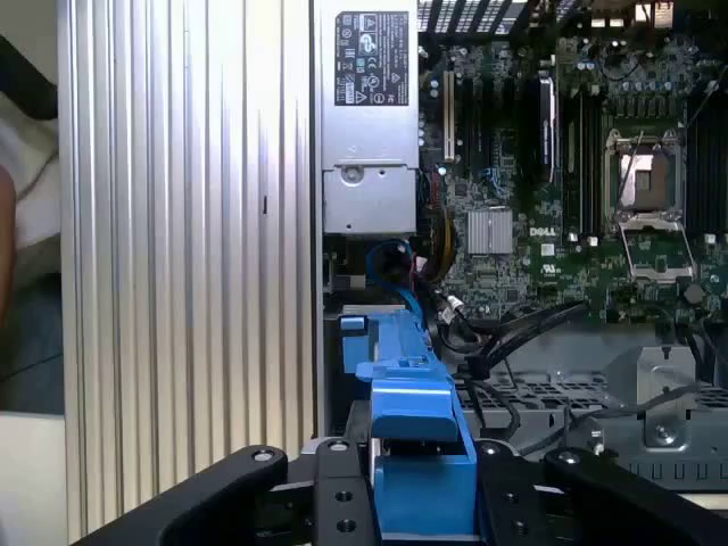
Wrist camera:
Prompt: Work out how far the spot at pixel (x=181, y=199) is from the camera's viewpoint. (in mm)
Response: 471 millimeters

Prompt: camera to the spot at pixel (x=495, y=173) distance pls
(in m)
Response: 0.443 meters

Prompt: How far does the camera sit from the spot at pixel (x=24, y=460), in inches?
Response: 23.3 inches

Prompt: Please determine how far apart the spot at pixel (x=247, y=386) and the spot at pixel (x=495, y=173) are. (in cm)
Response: 33.7 centimeters

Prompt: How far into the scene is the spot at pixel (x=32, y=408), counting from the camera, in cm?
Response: 65.8 centimeters

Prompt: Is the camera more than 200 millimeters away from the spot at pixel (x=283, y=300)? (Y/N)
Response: Y

